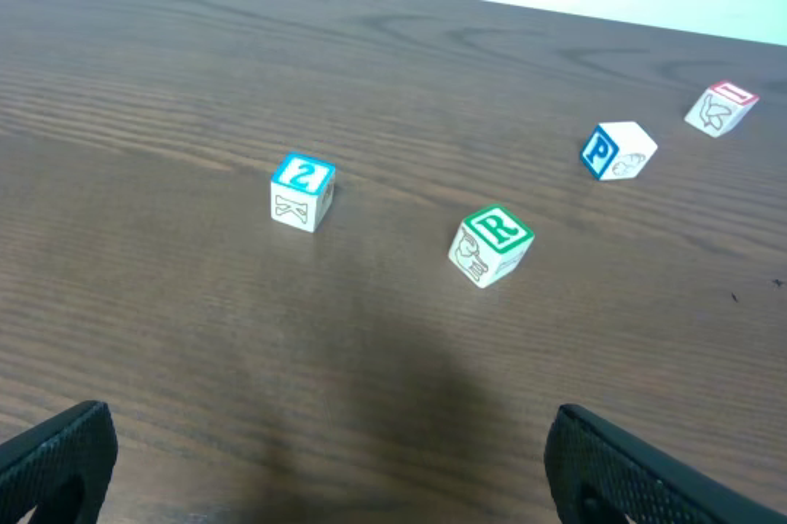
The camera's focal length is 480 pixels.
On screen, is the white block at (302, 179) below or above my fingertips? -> above
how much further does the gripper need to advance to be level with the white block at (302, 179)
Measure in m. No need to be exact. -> about 0.19 metres
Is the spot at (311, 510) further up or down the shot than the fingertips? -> down
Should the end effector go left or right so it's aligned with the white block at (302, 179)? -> left
